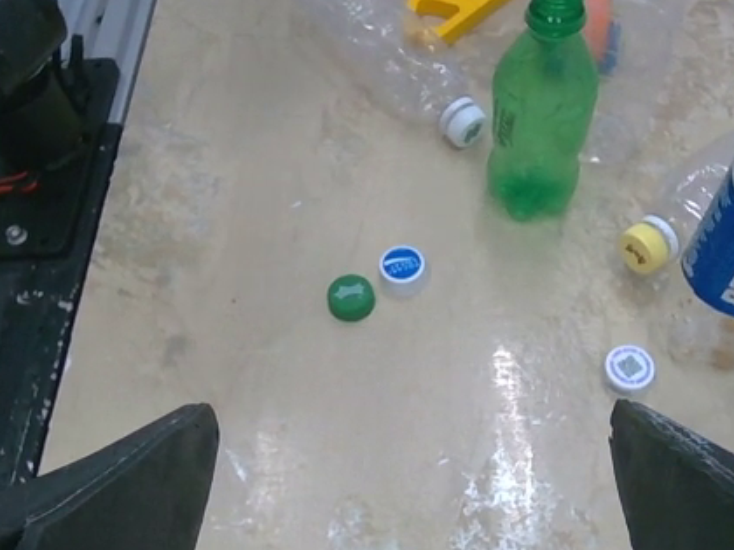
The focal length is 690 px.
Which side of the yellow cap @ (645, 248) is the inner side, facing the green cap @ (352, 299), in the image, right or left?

Left.

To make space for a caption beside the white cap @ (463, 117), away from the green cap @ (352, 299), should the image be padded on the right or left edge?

Right.

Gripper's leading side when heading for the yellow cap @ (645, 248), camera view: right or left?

Right.

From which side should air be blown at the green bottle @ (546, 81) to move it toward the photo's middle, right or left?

Right.

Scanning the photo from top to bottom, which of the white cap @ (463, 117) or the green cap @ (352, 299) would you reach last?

The green cap.

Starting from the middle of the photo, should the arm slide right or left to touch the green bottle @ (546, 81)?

Right.

